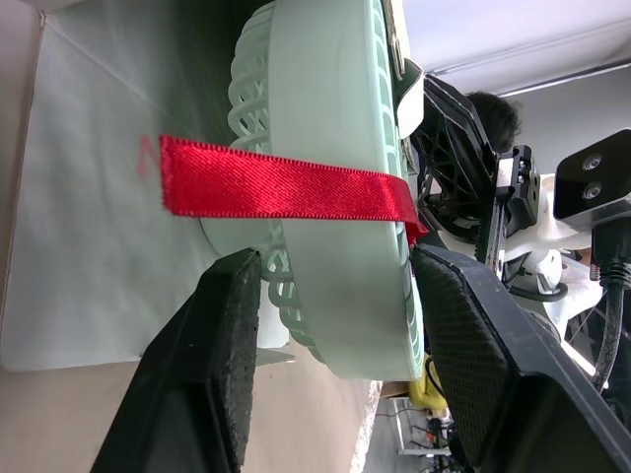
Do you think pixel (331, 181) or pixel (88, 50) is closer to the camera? pixel (331, 181)
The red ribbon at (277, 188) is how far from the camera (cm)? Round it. 7 centimetres
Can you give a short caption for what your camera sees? Red ribbon across a pale green plastic object between gripper fingers
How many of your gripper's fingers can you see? Two
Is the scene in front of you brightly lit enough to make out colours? Yes, the light is good enough to see the colours clearly.
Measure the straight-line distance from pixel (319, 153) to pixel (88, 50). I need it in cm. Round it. 8 centimetres
